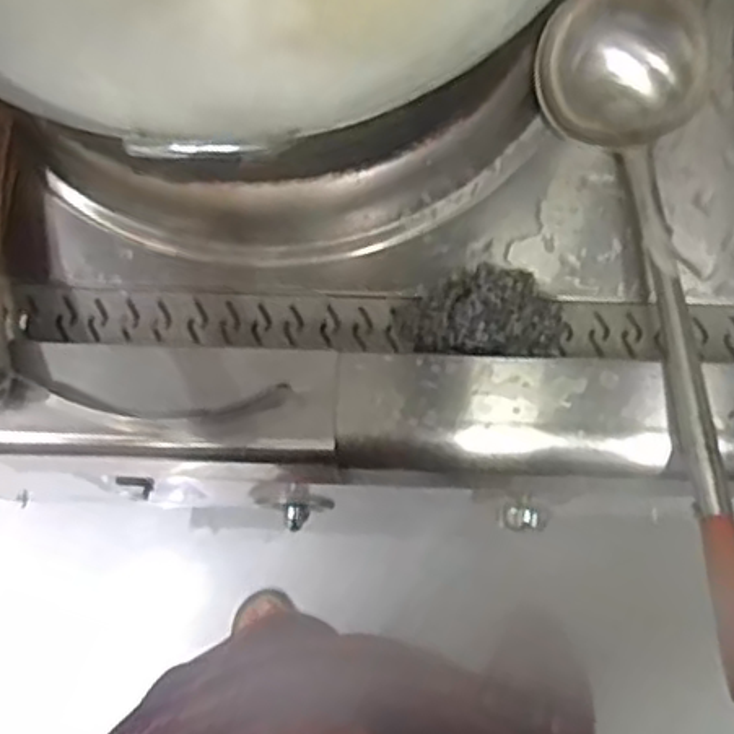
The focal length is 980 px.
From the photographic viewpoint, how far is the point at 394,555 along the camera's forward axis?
148.0 centimetres

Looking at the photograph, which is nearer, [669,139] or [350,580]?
[669,139]

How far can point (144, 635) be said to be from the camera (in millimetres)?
1506

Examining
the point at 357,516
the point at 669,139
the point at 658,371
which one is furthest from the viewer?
the point at 357,516

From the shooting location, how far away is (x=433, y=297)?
2.454 ft

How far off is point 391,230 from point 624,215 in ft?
0.595

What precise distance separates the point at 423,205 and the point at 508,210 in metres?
0.067

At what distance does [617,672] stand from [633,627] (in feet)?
0.235

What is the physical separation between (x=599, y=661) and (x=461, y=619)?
21.3 centimetres

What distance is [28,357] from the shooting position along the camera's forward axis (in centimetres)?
72.6

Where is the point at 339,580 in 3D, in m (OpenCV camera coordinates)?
(-0.041, 0.326, 1.486)

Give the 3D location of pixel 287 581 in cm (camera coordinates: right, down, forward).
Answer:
(-12.0, 32.8, 148.7)

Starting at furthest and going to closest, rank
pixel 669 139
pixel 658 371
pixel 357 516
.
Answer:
pixel 357 516
pixel 669 139
pixel 658 371

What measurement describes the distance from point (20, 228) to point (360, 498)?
0.769 m

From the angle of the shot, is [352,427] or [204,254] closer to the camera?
[352,427]

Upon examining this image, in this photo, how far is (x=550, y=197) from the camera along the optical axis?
0.775 meters

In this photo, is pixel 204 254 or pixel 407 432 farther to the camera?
pixel 204 254

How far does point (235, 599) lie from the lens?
1.494 meters

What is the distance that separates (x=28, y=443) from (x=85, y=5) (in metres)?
0.301

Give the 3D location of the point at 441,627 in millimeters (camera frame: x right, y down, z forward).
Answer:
(115, 397, 1474)

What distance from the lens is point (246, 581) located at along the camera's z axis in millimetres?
1492

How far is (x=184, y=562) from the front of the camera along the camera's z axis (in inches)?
59.38

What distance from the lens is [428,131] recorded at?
735mm
